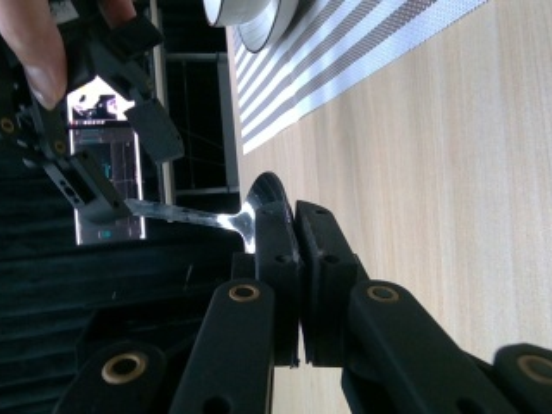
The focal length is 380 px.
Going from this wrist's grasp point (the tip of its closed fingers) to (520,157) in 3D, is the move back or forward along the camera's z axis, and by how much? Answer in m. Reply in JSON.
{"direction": "forward", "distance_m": 0.039}

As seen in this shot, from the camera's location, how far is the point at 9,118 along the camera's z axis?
6.04 inches

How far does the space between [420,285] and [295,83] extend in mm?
221

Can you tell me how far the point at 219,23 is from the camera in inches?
12.87

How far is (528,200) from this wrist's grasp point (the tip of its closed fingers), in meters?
0.10

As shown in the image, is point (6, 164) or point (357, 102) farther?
point (6, 164)

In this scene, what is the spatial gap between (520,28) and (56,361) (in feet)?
8.36

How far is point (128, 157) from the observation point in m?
2.02

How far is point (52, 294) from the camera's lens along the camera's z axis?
6.777 feet

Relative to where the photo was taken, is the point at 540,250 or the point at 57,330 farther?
the point at 57,330

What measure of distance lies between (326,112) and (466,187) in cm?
14.9

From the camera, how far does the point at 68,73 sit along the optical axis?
0.19m

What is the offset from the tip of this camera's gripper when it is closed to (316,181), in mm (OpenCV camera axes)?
(32, -30, 220)

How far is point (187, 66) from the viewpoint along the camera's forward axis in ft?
7.10

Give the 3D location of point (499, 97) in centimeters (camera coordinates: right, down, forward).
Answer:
(9.2, -4.5, 15.8)

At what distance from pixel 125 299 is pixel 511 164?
7.585ft

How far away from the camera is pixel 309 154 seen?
34.5 cm

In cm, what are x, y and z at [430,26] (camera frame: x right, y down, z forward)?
(7.7, -9.0, 19.0)

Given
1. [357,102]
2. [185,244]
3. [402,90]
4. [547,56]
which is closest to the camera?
[547,56]

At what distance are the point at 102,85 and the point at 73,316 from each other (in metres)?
1.32

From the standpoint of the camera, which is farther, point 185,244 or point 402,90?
point 185,244

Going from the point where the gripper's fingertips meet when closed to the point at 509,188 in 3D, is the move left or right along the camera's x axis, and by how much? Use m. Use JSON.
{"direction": "right", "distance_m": 0.092}

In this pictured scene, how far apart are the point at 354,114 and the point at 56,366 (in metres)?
2.45

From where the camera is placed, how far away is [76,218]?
6.512 feet

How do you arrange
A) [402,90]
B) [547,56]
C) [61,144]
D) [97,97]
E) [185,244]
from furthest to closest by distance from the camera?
[185,244], [97,97], [402,90], [61,144], [547,56]

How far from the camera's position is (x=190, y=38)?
226.1 cm

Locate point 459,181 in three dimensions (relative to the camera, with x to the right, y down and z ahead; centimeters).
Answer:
(8.7, -1.2, 18.2)
